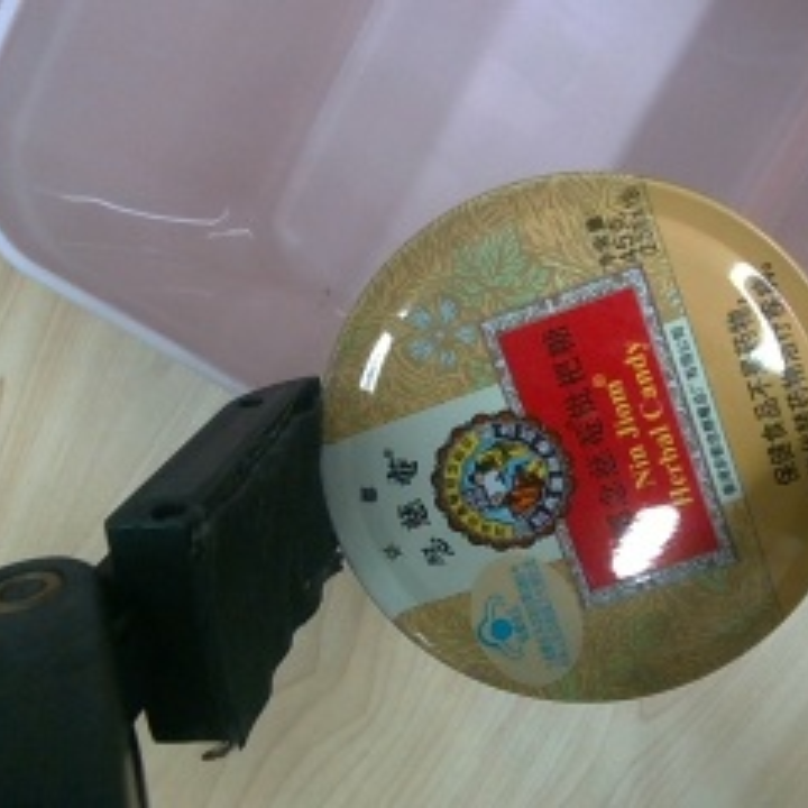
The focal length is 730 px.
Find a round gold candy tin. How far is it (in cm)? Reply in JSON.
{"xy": [590, 405], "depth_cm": 9.0}
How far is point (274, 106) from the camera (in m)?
0.234
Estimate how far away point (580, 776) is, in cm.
28.2
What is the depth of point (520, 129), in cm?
25.1
